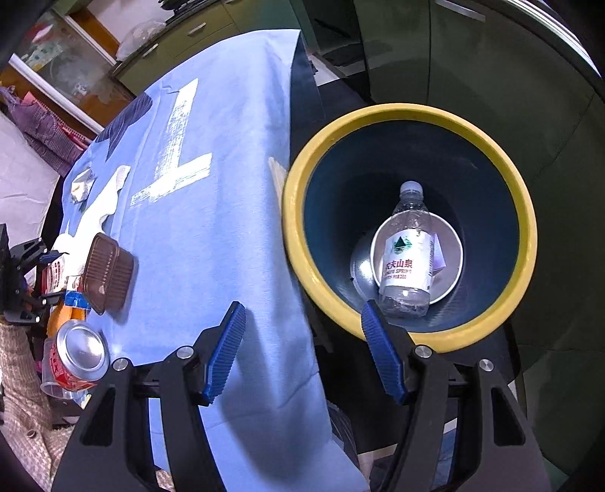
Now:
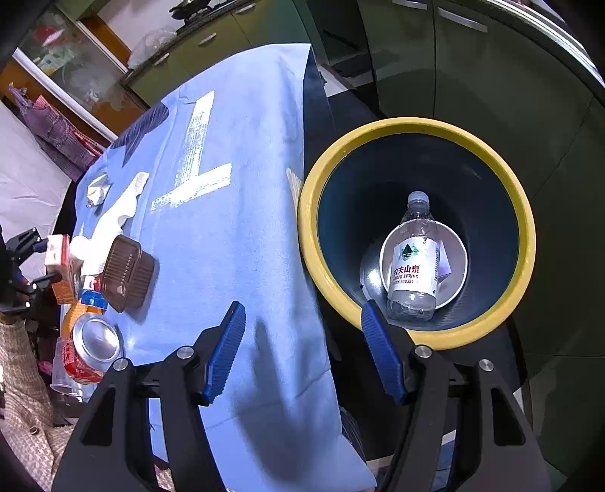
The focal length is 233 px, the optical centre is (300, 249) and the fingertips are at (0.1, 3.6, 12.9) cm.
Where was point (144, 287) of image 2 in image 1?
[124, 286]
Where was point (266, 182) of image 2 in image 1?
[246, 173]
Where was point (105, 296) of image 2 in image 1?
[87, 297]
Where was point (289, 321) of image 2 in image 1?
[272, 323]
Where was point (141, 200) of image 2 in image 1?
[122, 195]
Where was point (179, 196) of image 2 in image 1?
[158, 190]
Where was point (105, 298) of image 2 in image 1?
[88, 299]
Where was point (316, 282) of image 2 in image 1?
[301, 280]
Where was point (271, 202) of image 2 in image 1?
[252, 193]
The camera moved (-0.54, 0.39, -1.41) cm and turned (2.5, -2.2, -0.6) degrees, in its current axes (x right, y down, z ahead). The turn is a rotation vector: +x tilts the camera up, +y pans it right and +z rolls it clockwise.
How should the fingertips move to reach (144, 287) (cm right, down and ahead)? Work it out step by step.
Match in image 1: (124, 286)
Lens distortion: too large to triangulate
Estimated depth ~ 19.0 cm
Right of the camera ~ -15.4 cm
Down from the camera ~ 3.7 cm
From the fingertips = (right, down, depth) - fingertips = (-15.4, 3.7, 19.0) - (0.1, 3.6, 12.9) = (-15.5, 0.1, 6.1) cm
Between the fingers? no
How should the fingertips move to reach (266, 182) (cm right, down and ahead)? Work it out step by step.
Match in image 1: (246, 173)
Lens distortion: small
Without the rotation = (246, 173) rotated by (-2.5, 2.2, 0.6) degrees = (257, 184)
Parallax in x = 257 - 266 = -9 px, too small to triangulate
Estimated depth ~ 18.2 cm
Right of the camera ~ -2.7 cm
Down from the camera ~ -5.4 cm
From the fingertips = (right, down, depth) - fingertips = (-2.7, -5.4, 18.2) - (0.1, 3.6, 12.9) = (-2.8, -9.0, 5.3) cm
Between the fingers? no
